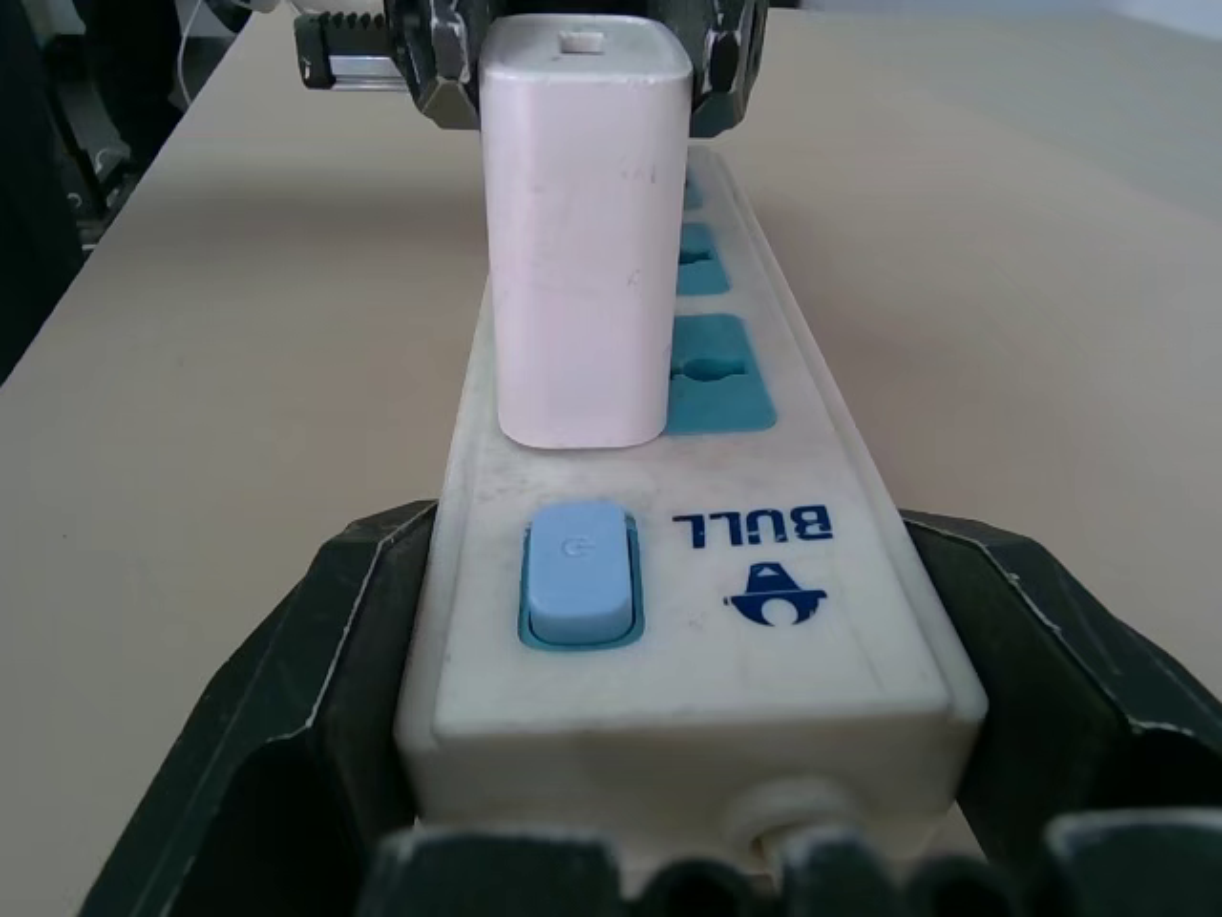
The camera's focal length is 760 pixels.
teleop here, will the blue switch located at (575, 570) fit between the pads at 2.7 centimetres open?

Yes

